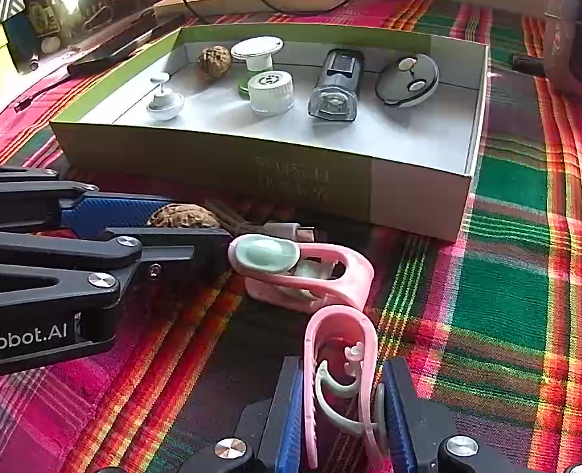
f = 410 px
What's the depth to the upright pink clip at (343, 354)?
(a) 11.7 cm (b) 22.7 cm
(a)
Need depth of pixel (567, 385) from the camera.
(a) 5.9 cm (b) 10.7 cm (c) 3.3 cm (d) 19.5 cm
(b)
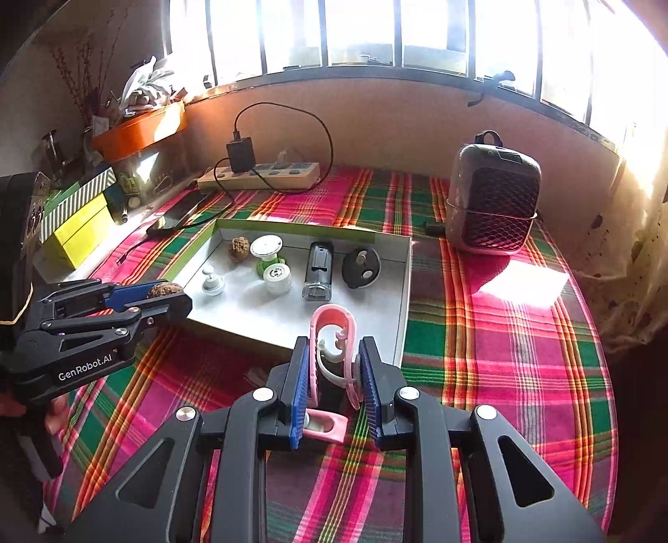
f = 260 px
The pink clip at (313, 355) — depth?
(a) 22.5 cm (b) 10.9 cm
(b)
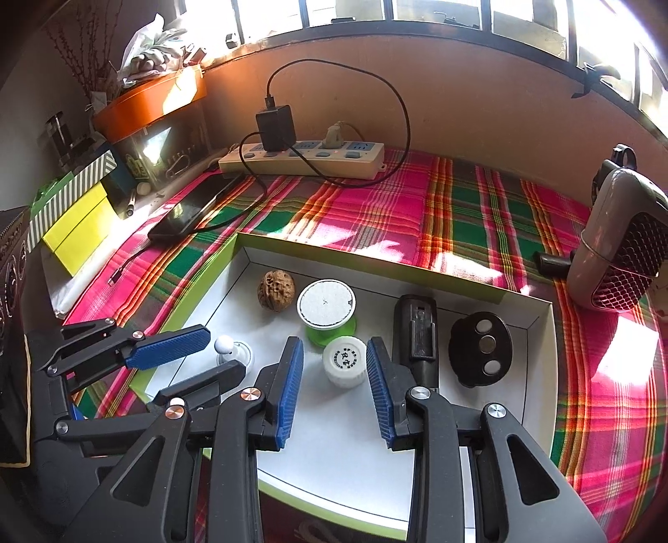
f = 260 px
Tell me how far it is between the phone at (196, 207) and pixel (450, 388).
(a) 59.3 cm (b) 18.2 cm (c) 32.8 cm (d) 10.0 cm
(c)
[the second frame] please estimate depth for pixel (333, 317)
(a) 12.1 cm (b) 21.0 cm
(a)
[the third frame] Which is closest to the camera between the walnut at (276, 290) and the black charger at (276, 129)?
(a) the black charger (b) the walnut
(b)
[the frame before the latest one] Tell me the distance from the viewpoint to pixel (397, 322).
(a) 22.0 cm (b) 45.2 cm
(a)
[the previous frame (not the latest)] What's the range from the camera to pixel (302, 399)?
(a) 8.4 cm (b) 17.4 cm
(a)
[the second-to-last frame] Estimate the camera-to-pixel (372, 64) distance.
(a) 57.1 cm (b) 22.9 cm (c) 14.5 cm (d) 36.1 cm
(d)
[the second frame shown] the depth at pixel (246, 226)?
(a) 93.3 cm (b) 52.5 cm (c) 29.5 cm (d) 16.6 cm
(c)
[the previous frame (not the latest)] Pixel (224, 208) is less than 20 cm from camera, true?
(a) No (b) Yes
(a)
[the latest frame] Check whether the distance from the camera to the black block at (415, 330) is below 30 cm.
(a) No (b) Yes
(b)
